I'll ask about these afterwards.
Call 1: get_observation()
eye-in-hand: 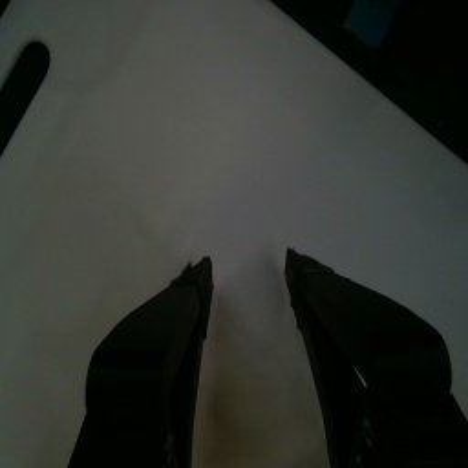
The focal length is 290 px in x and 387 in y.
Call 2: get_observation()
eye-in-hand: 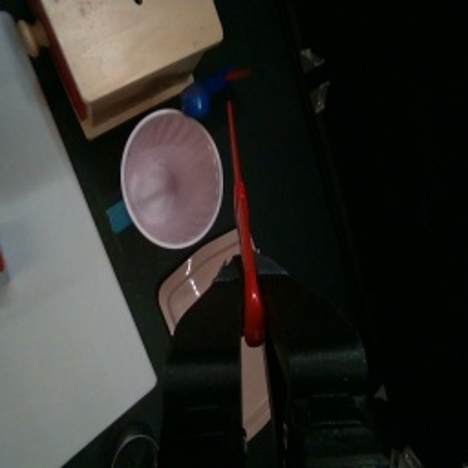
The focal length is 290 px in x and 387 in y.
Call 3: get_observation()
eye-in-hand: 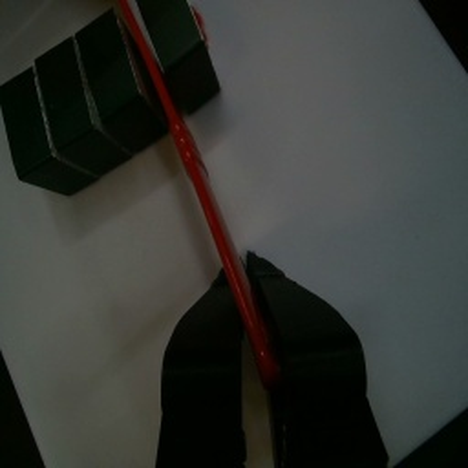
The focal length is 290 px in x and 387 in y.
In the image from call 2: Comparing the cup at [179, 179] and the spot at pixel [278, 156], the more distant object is the spot at pixel [278, 156].
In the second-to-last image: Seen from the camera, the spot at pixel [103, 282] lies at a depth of 33.1 centimetres.
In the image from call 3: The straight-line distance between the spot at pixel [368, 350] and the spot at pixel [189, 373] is 9.6 centimetres.
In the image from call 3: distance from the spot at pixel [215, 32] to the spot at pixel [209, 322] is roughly 12.5 centimetres
